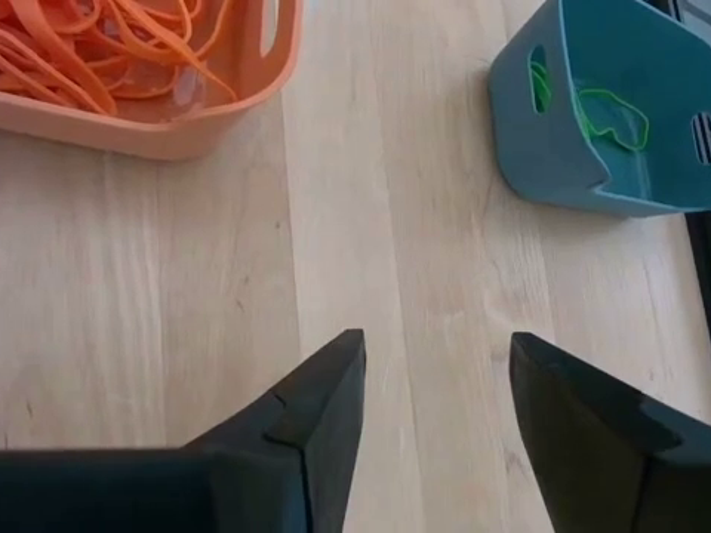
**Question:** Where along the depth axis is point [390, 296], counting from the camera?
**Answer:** Around 20.5 centimeters.

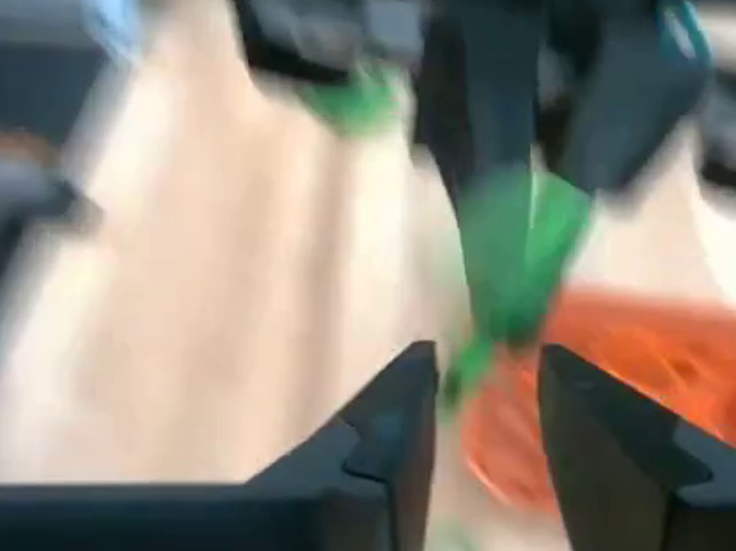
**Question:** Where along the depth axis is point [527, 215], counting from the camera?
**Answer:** Around 12.7 centimeters.

